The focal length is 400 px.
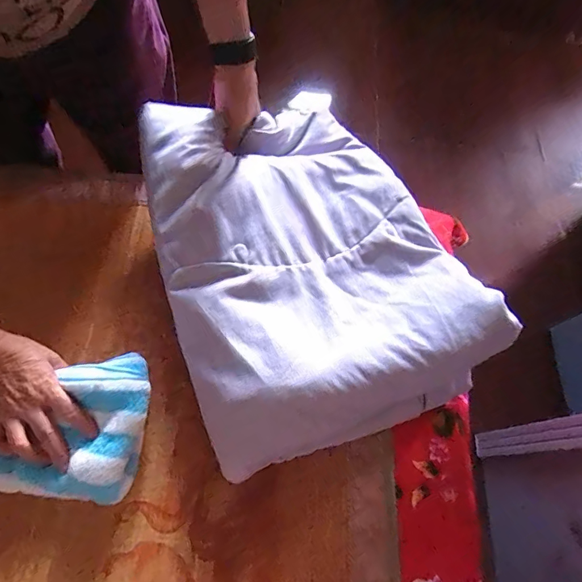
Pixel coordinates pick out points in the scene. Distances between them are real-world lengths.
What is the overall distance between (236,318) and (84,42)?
48.2cm

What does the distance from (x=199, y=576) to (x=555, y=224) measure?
1.41m

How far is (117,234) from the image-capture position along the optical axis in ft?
1.94

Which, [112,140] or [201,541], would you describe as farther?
[112,140]

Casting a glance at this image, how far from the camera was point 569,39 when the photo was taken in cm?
152.0

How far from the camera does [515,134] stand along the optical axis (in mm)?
1429

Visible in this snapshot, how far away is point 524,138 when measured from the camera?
1.43 metres

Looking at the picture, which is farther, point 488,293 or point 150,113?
point 150,113

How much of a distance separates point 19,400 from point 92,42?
1.657ft

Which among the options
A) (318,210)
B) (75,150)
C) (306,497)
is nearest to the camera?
(306,497)

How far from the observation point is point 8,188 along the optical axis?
24.84 inches

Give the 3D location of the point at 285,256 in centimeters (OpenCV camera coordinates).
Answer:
(-0.6, -4.1, 48.3)

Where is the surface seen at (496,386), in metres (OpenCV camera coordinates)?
(0.688, 0.322, 1.354)

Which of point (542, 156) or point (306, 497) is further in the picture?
point (542, 156)

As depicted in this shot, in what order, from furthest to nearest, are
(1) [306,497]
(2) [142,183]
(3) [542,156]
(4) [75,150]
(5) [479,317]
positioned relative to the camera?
1. (3) [542,156]
2. (4) [75,150]
3. (2) [142,183]
4. (1) [306,497]
5. (5) [479,317]

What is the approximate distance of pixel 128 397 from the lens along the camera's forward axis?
0.44 meters

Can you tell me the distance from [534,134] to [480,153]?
0.578 ft

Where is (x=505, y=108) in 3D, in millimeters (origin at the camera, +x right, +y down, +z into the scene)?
(761, -648, 1444)

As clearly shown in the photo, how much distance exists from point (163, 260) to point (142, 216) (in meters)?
0.14

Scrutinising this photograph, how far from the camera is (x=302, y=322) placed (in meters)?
0.45

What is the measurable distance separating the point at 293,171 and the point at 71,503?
1.551ft

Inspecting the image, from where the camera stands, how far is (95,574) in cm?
41.3

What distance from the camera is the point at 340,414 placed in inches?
16.55
